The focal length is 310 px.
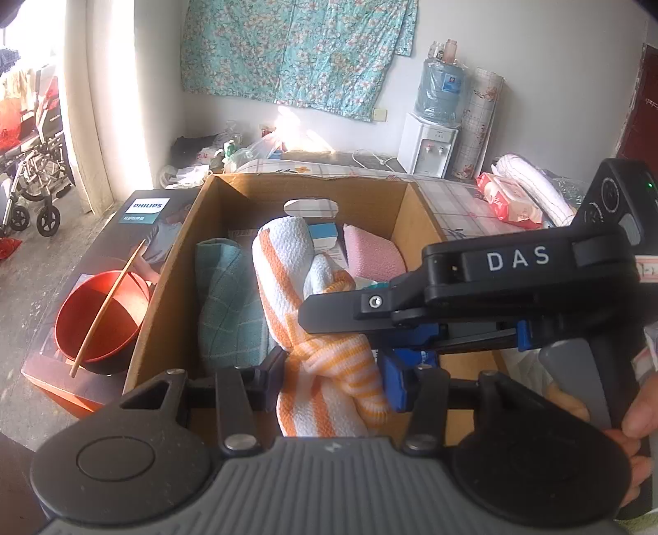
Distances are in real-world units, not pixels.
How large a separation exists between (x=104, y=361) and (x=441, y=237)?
404mm

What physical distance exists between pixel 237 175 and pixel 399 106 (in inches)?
67.17

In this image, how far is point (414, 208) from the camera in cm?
39.2

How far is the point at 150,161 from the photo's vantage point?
1250 mm

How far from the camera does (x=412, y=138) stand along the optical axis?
66.63 inches

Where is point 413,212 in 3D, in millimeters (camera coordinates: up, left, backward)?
(91, -109, -395)

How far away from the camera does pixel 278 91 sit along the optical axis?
5.071 ft

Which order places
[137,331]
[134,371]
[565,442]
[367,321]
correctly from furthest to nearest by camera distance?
[137,331]
[134,371]
[367,321]
[565,442]

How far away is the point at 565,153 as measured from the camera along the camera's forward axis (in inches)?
72.69

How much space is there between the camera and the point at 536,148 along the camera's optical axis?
1843 millimetres

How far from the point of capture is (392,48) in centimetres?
139.4

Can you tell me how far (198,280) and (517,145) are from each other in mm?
2379

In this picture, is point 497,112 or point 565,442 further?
point 497,112

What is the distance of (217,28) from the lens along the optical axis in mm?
1178

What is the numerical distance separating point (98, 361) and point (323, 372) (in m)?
0.29

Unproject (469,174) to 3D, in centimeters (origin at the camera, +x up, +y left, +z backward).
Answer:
(72.4, -93.3, -185.8)

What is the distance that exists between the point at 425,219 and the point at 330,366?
28.1 cm

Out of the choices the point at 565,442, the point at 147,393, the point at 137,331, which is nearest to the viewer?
the point at 565,442

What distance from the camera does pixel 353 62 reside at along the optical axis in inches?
57.25

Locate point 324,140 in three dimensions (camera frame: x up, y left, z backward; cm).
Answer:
(89.9, 5.3, -183.0)

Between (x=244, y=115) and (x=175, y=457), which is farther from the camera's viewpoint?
(x=244, y=115)

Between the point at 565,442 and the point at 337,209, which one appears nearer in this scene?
the point at 565,442

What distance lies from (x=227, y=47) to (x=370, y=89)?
2.901 ft
